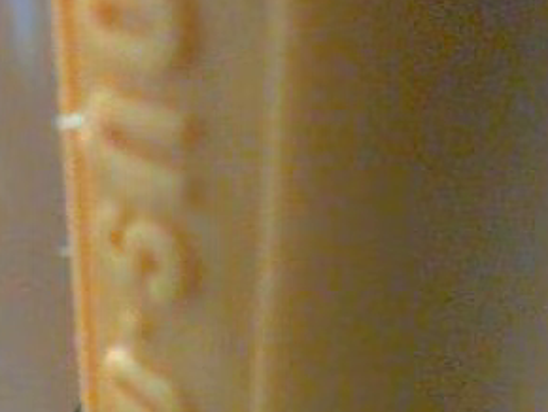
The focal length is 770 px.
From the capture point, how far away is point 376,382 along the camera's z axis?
0.054 m

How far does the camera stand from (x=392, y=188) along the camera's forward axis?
0.164 ft

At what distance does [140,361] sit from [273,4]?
3.1 centimetres

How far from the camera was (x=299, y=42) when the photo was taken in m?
0.048

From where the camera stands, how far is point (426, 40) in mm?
47

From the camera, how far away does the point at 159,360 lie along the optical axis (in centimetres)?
6.1

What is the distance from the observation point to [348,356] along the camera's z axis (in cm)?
5.4

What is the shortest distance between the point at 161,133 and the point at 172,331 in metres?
0.016

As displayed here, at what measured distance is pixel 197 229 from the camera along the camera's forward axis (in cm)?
5.5

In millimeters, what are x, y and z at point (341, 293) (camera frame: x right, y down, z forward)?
(4, 6, 53)

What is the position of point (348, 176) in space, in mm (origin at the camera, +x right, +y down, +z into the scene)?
(5, -2, 50)

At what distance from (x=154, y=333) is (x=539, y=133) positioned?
0.103 ft

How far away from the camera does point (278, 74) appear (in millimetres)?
49

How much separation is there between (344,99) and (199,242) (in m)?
0.015

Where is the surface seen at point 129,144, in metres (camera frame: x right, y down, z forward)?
(-0.011, -0.004, 0.056)

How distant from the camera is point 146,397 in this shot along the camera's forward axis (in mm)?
64
